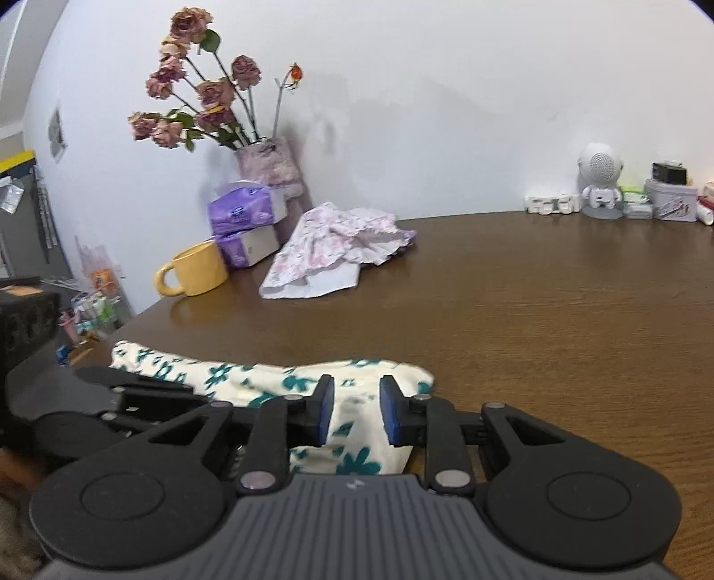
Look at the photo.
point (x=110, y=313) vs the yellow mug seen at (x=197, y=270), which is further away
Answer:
point (x=110, y=313)
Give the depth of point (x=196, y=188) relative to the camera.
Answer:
about 939 mm
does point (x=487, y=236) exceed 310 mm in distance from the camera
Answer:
yes
